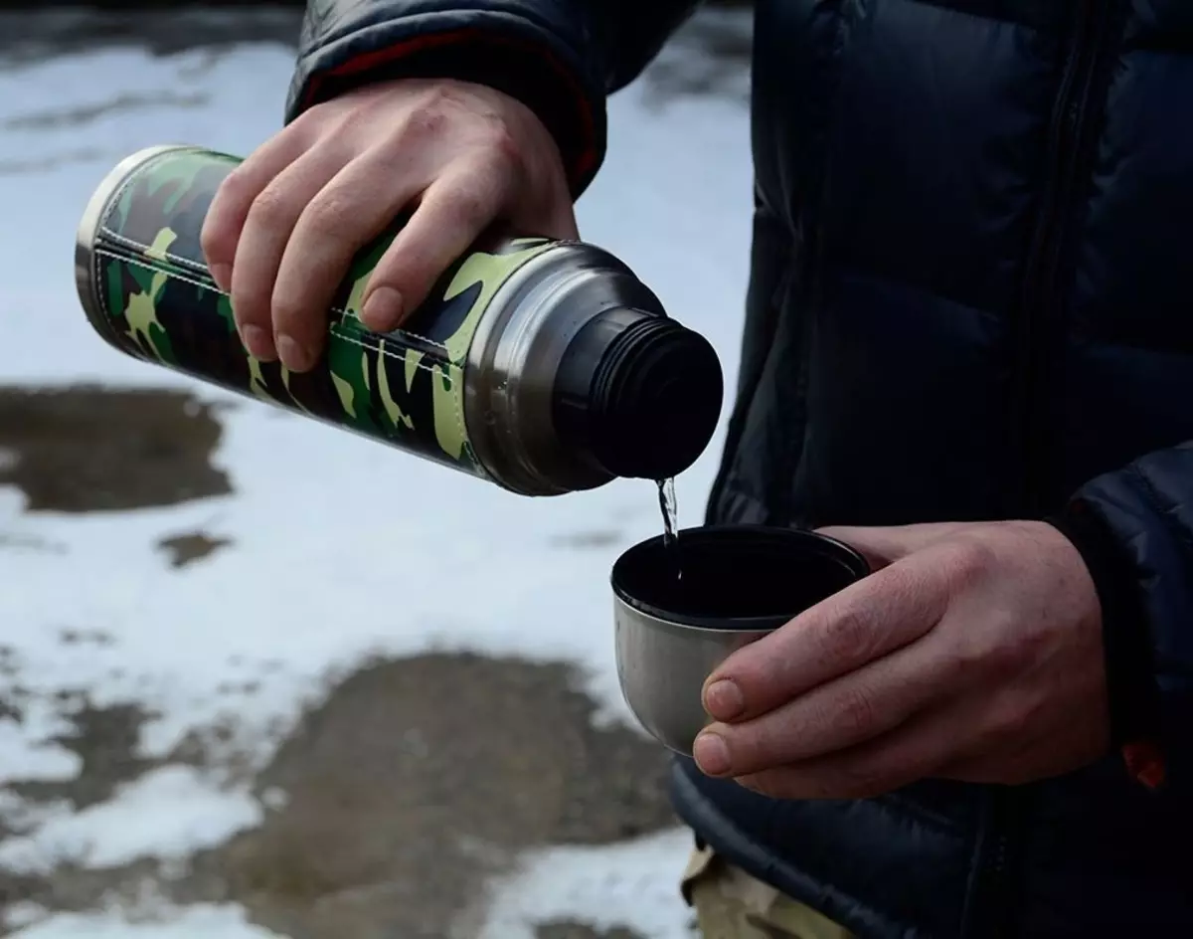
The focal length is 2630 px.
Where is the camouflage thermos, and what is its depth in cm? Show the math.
Pixel: (437, 376)
Edge pixels: (76, 252), (715, 419)
Span in the image = √((715 − 76)² + (419 − 252)²) = 660 px
Actual span ≈ 20.6 cm
Distance = focal length × actual span / span in the image = 2630 × 20.6 / 660 = 82.1 cm
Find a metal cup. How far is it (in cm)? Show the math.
Pixel: (710, 611)
Edge pixels: (621, 680), (812, 532)
Span in the image = √((812 − 621)² + (680 − 532)²) = 242 px
Actual span ≈ 7.3 cm
Distance = focal length × actual span / span in the image = 2630 × 7.3 / 242 = 79.3 cm
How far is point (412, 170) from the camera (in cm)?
81.7
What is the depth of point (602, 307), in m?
0.80
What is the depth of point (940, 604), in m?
0.75
